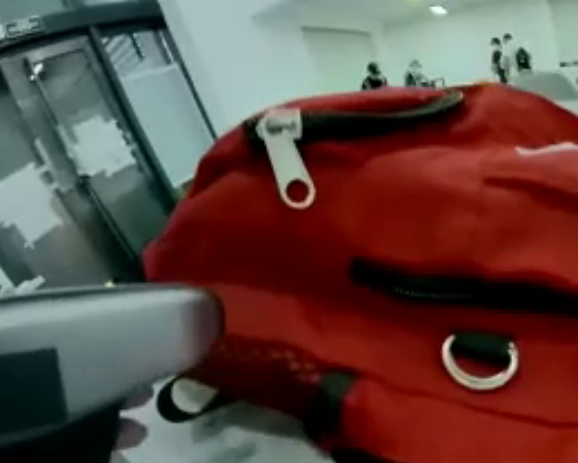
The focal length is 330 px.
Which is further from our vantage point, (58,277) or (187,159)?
(187,159)

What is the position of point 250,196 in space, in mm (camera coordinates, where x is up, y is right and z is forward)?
(15, -17, 152)

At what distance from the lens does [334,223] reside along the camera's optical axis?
0.141 meters

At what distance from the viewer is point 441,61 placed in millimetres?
4721

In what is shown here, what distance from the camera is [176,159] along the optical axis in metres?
3.566

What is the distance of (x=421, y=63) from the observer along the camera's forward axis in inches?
192.57

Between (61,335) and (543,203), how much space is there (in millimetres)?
173

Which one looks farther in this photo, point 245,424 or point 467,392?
point 245,424

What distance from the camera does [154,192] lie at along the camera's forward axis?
10.764 ft

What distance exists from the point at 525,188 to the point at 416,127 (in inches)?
2.60

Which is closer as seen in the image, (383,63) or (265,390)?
(265,390)

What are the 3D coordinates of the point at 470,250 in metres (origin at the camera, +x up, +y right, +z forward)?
(-0.005, 0.071, 0.123)

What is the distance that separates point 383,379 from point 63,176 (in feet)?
10.539

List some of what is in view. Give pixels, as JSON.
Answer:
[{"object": "metal ring", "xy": [479, 359]}]

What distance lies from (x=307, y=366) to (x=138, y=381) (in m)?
0.077

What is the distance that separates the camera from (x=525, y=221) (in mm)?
121

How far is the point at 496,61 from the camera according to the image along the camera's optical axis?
4175 millimetres

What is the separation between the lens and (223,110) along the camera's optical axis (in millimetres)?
3716
